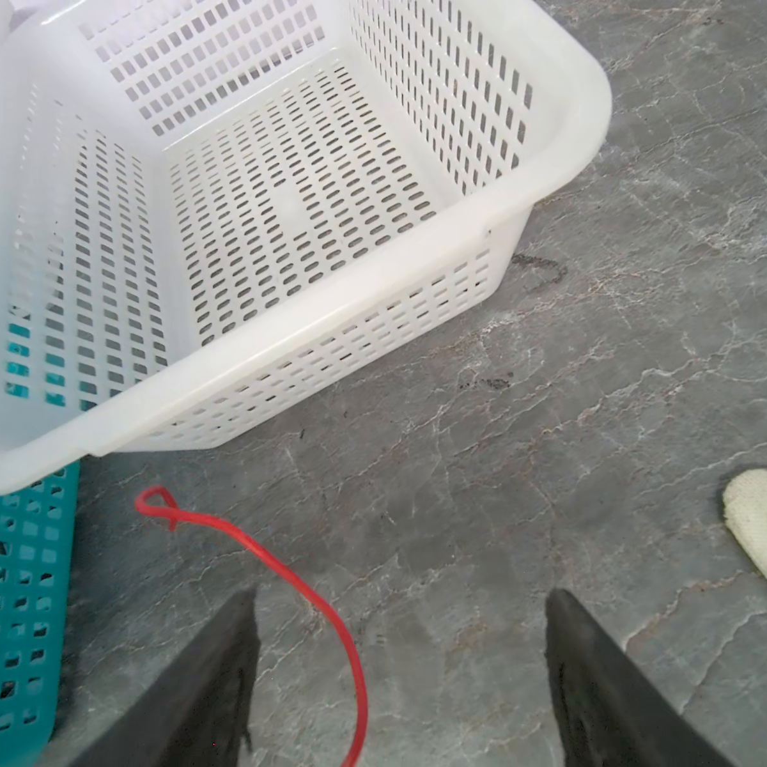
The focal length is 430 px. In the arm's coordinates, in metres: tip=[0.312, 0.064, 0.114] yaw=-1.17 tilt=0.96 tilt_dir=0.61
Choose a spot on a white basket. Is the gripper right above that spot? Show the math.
White basket: at (218, 147)
Going straight down, the gripper lands at: (465, 605)
Error right in the picture ~ -0.181 m
Error up in the picture ~ 0.316 m
Picture right, in the arm's axes = (cos(yaw), sin(yaw)) = (cos(-1.17), sin(-1.17)) = (0.390, -0.921)
Picture up, in the arm's axes = (-sin(yaw), cos(yaw)) = (0.921, 0.390)
Move = error right * picture right + error up * picture up = -0.181 * (0.390, -0.921) + 0.316 * (0.921, 0.390) = (0.220, 0.290) m
Goal = tip + move = (0.312, 0.064) + (0.220, 0.290) = (0.532, 0.354) m
Distance to move = sqrt(0.220**2 + 0.290**2) = 0.364 m
Lined up (within 0.02 m)? 0.364 >= 0.02, so no
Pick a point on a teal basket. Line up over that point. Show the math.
Teal basket: at (9, 557)
Going straight down, the gripper lands at: (465, 605)
Error right in the picture ~ -0.202 m
Error up in the picture ~ 0.019 m
Picture right, in the arm's axes = (cos(yaw), sin(yaw)) = (cos(-1.17), sin(-1.17)) = (0.390, -0.921)
Picture up, in the arm's axes = (-sin(yaw), cos(yaw)) = (0.921, 0.390)
Move = error right * picture right + error up * picture up = -0.202 * (0.390, -0.921) + 0.019 * (0.921, 0.390) = (-0.061, 0.193) m
Goal = tip + move = (0.312, 0.064) + (-0.061, 0.193) = (0.251, 0.257) m
Distance to move = sqrt((-0.061)**2 + 0.193**2) = 0.202 m
Lined up before moving (within 0.02 m)? 0.202 >= 0.02, so no
